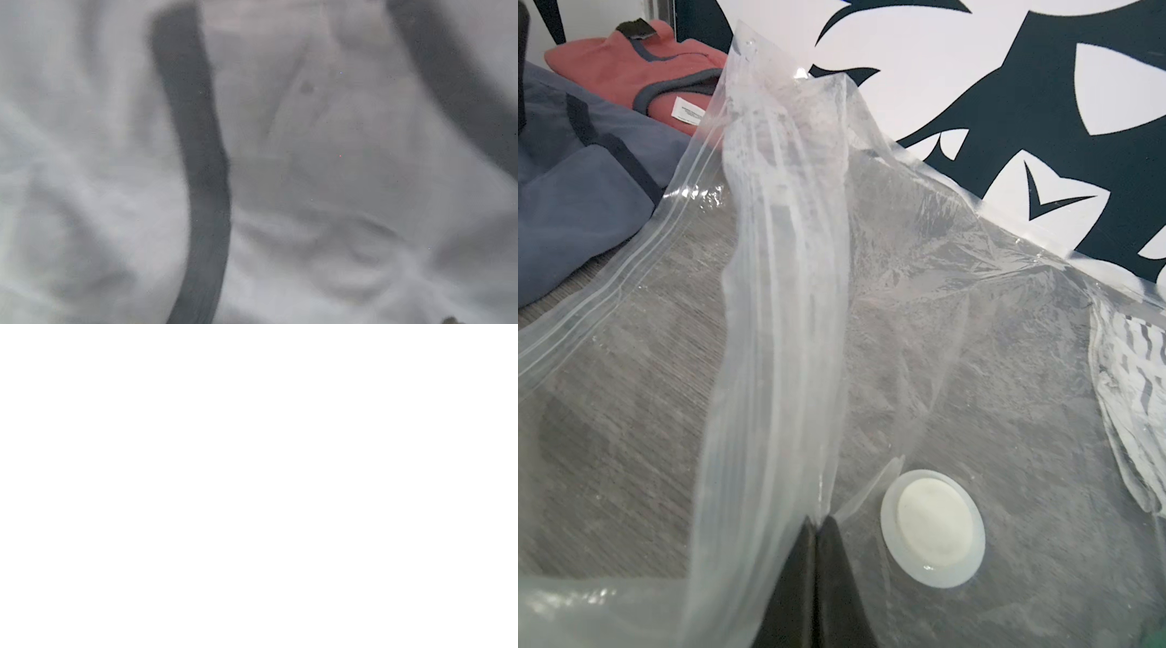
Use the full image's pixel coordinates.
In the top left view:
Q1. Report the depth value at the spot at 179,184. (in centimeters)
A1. 15 centimeters.

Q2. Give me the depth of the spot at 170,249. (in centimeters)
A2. 16 centimeters.

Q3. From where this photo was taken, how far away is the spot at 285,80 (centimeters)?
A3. 14 centimeters.

